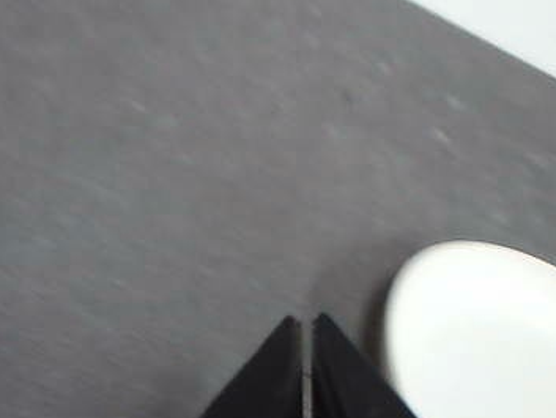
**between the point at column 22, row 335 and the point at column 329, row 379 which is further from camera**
point at column 22, row 335

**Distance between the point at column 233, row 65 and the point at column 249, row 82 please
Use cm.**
1.8

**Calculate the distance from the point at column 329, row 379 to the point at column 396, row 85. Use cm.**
45.9

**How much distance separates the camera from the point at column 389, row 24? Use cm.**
62.7

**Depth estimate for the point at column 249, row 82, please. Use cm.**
43.4

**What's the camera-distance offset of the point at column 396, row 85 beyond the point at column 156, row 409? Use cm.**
29.3

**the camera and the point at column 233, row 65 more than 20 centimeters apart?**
yes

